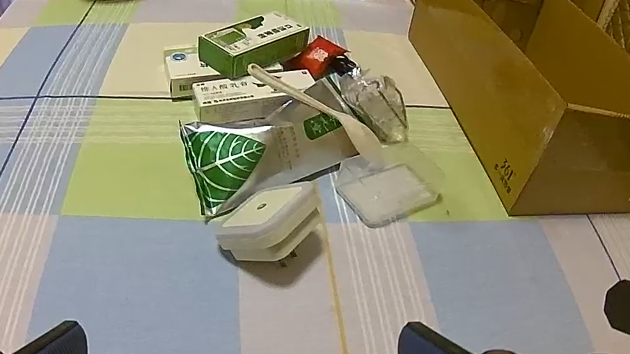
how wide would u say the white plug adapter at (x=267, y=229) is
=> about 7.6 centimeters
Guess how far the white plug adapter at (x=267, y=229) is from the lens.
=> about 31.4 centimeters
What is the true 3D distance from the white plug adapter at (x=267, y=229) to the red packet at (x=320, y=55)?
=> about 29.2 centimeters
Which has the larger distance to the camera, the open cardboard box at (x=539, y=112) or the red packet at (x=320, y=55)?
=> the red packet
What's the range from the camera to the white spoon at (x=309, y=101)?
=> about 42.2 centimeters
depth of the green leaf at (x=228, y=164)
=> about 38.7 centimeters
